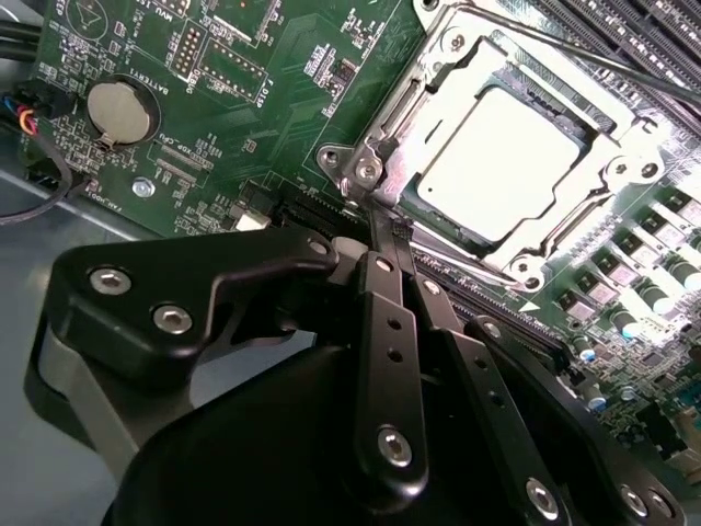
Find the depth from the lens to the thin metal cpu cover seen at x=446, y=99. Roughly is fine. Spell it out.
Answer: thirteen centimetres
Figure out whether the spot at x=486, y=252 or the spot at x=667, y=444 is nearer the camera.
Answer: the spot at x=486, y=252
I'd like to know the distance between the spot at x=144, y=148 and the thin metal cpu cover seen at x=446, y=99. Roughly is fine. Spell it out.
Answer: ten centimetres
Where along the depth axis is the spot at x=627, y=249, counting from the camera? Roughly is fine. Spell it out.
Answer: sixteen centimetres
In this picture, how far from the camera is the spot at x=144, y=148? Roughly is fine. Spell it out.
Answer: fifteen centimetres
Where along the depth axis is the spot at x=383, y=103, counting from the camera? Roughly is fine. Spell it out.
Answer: fourteen centimetres
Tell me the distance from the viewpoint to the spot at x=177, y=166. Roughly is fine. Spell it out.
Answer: fifteen centimetres
